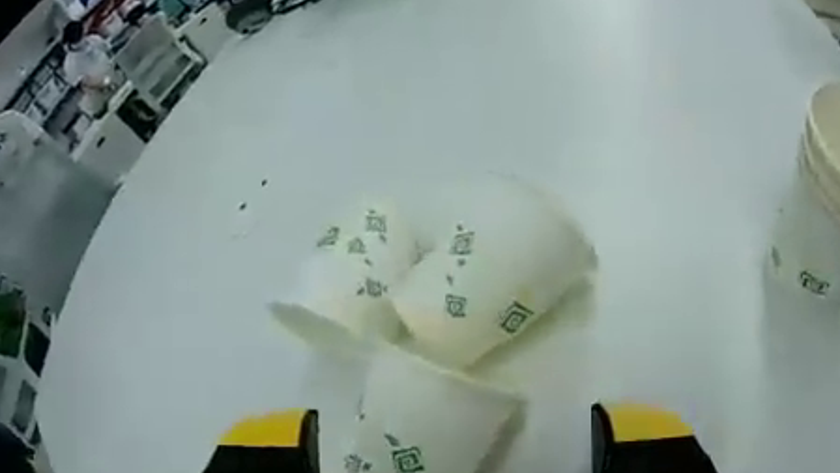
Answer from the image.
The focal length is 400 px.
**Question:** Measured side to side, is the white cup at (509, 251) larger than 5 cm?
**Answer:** yes

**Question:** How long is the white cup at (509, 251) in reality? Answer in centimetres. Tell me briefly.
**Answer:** close to 9 cm

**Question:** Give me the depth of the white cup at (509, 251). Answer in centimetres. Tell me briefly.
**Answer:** Its depth is about 17 cm.

